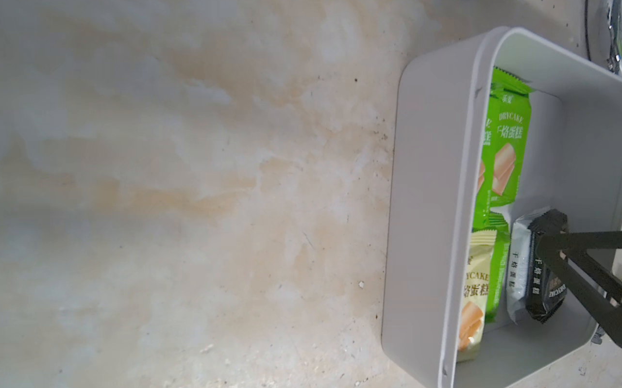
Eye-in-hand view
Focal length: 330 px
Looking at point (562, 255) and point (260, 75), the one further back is point (562, 255).
